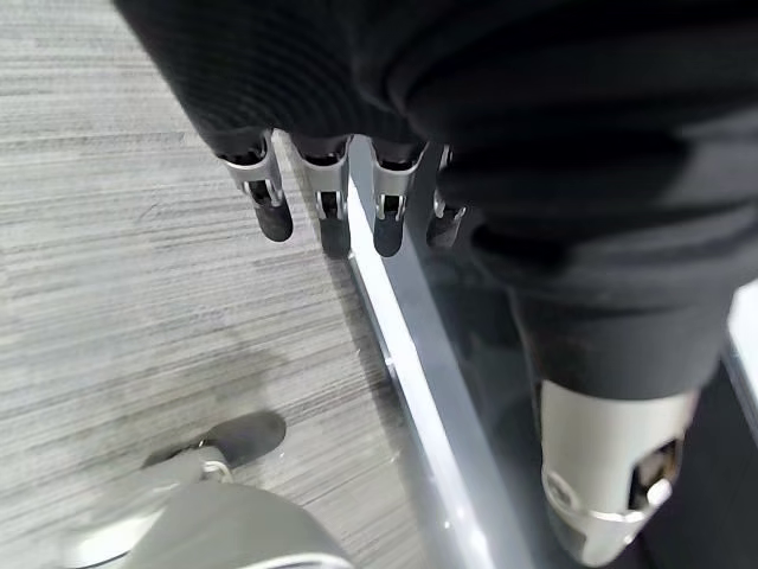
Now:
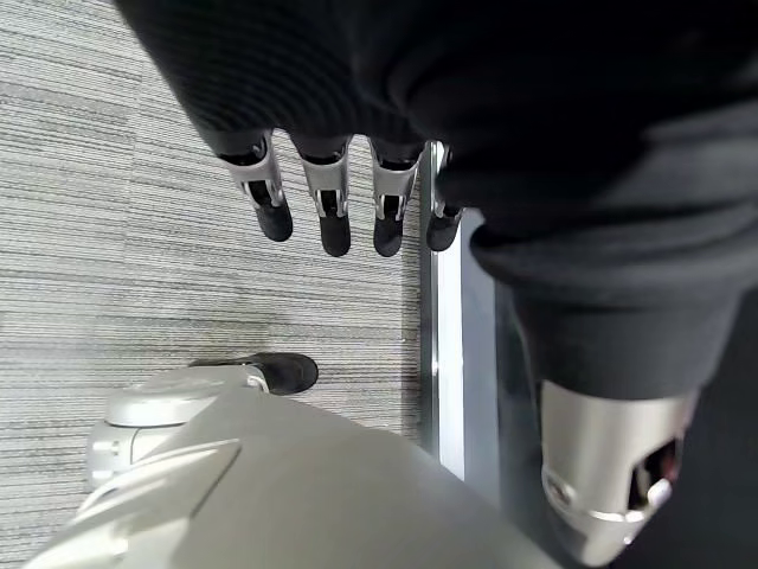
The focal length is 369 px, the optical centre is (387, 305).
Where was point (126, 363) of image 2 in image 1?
[78, 483]
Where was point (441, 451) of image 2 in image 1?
[424, 446]
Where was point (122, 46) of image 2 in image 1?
out of view
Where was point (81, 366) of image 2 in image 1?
[32, 504]
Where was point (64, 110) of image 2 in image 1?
out of view
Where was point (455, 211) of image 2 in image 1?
on the gripper
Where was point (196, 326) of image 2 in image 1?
[138, 418]
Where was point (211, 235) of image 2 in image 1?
[120, 320]
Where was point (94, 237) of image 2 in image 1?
out of view
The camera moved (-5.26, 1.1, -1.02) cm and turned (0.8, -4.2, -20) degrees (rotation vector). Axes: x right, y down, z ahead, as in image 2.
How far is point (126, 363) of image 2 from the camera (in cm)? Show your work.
In image 1: (78, 483)
Lens distortion: small
With the camera's turn undone = (78, 483) rotated by (-0.8, 4.2, 20) degrees = (80, 373)
Shift in x = 80 − 126 = -46 px
Pixels from centre = 80 − 387 = -307 px
Depth = (focal length × move right − pixels from centre × move ahead) / shift = (369 × (-5.26) − (-307) × (-1.02)) / (-46) = (-1940.94 − 313.14) / (-46) = -2254.08 / (-46) = 49.0 cm
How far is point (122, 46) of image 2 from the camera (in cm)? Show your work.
In image 1: out of view, so can't triangulate
Estimated depth ≈ 51.0 cm
